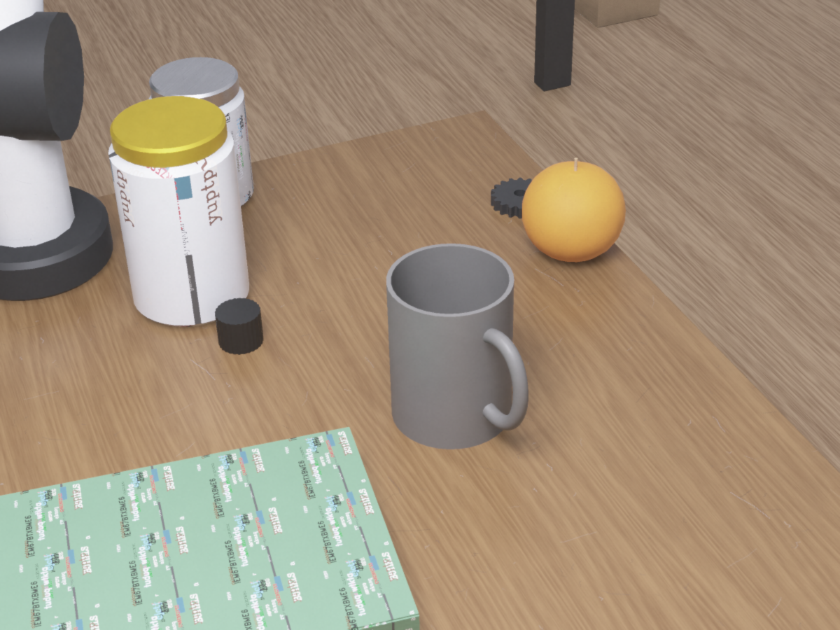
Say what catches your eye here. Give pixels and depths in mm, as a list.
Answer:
- cap (239, 325): 1037 mm
- jar (178, 208): 1013 mm

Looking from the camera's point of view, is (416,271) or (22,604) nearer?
(22,604)

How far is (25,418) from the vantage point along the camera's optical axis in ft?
3.278

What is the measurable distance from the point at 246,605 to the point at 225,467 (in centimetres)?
11.6

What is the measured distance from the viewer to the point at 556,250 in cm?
110.9

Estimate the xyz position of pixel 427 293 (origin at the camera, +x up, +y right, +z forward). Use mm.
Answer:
(14, 5, 982)

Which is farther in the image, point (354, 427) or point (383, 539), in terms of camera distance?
point (354, 427)

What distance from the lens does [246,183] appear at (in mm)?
1201

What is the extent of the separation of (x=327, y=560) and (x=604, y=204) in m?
0.390

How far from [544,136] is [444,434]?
219.3cm

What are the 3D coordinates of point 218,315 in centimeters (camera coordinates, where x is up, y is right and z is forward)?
(0.0, -14.5, 104.5)

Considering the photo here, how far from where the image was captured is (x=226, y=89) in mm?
1144

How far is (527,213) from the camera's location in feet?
3.654

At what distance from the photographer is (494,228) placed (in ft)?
3.870

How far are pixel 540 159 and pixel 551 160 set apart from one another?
2.3cm

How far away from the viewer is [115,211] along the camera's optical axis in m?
1.213

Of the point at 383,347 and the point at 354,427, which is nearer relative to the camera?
the point at 354,427

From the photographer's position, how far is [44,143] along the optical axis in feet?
3.528
